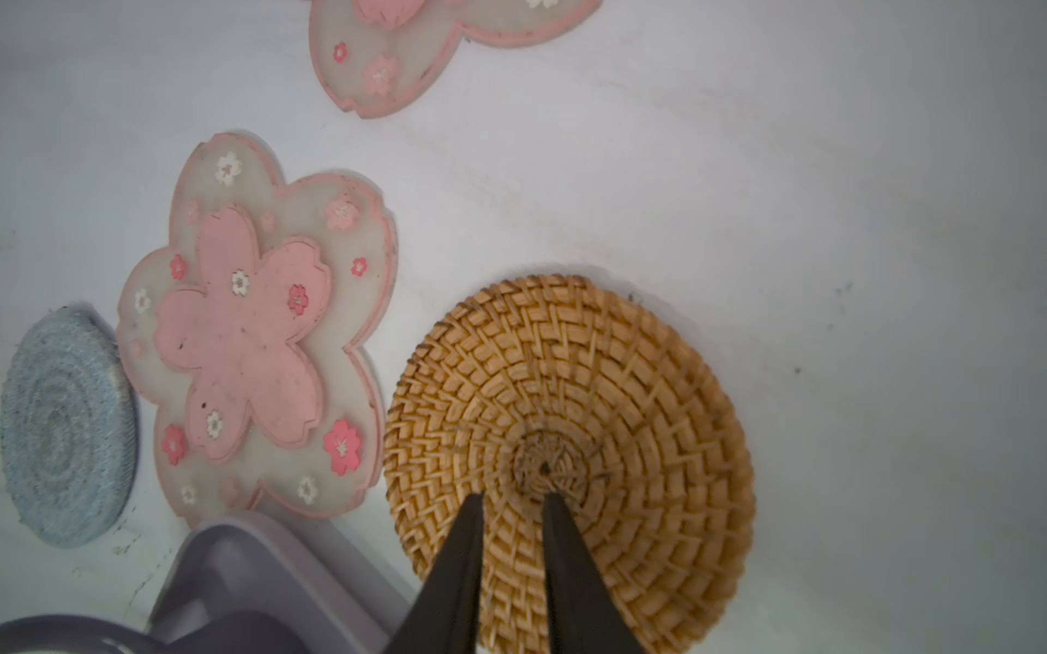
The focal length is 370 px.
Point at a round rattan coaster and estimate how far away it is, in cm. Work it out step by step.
Location: (554, 389)
Edge pixels: (385, 466), (750, 462)
Apparent size = √((750 − 385)² + (466 − 462)²) = 365 px
Physical size ≈ 10.8 cm
Distance = focal length × physical size ÷ apparent size = 370 × 10.8 ÷ 365 = 10.9 cm
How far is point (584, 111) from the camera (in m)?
0.11
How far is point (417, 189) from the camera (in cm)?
12.6
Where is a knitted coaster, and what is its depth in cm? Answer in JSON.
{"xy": [82, 464], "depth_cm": 17.9}
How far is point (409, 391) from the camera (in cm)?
12.1
